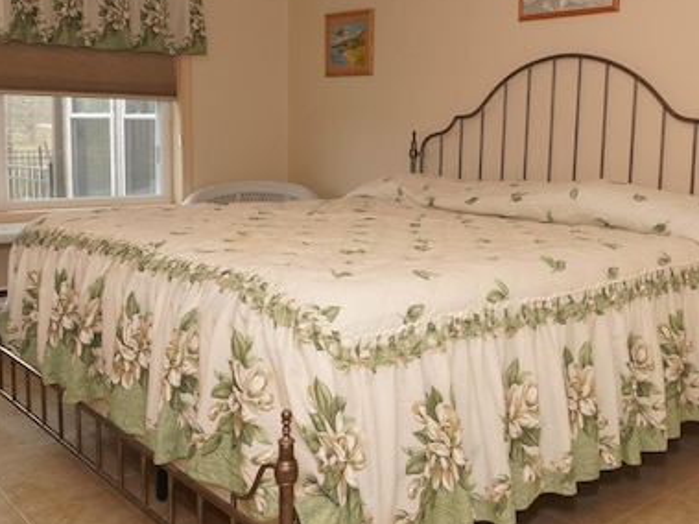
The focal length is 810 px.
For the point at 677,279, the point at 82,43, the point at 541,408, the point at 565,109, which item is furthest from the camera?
the point at 82,43

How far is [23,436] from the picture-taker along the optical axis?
3020 mm

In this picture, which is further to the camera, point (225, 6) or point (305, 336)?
point (225, 6)

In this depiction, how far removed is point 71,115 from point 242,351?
3.15 m

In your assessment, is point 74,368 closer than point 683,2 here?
Yes

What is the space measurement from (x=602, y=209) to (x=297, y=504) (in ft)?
5.35

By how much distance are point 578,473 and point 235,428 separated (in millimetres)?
863

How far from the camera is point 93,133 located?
4.55m

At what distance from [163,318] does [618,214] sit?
5.06 feet

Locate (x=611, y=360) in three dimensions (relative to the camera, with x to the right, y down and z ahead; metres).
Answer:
(0.69, 0.26, 2.07)

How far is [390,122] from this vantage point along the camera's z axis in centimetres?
435

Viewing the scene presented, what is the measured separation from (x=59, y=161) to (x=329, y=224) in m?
2.29

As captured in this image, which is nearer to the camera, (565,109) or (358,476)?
(358,476)

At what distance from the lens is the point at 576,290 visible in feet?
6.63

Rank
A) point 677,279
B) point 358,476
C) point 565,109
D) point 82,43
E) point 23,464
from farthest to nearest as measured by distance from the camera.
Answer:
point 82,43, point 565,109, point 23,464, point 677,279, point 358,476

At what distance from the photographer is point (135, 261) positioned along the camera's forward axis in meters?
2.24

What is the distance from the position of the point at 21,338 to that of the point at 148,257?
90 centimetres

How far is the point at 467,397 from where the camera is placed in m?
1.75

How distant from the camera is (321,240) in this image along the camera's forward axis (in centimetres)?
232

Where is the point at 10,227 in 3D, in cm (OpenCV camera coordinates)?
(-161, -17, 404)

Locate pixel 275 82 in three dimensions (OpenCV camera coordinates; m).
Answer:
(-0.45, -1.11, 4.99)

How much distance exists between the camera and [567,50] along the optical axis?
336 centimetres

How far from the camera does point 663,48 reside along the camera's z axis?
9.87 ft
